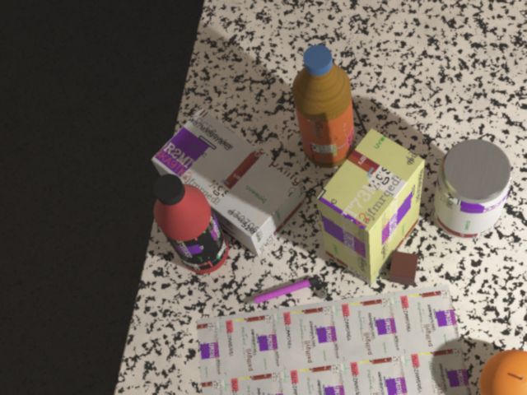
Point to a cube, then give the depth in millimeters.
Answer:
(403, 268), 945 millimeters

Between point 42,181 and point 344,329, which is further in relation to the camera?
point 42,181

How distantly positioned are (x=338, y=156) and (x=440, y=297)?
0.208 metres

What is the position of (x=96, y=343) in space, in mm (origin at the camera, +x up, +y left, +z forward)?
(-349, 398, 1983)

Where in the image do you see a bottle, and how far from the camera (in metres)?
(189, 225), 0.877 metres

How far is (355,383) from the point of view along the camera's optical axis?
930 millimetres

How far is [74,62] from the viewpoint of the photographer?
2.316 meters

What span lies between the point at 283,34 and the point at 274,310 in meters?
0.385

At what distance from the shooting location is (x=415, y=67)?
1.080m

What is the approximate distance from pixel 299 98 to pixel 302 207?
6.38 inches

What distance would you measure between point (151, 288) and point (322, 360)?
22.5 centimetres

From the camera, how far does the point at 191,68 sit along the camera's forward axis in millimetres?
1124

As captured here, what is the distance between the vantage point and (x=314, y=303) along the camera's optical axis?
972 millimetres

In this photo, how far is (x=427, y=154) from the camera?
1.029 metres

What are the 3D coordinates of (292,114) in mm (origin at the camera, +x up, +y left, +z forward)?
(107, -38, 1076)

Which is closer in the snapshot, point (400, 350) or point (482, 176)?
point (482, 176)

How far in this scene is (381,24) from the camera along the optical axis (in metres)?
1.113

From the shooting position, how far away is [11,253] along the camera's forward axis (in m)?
2.107
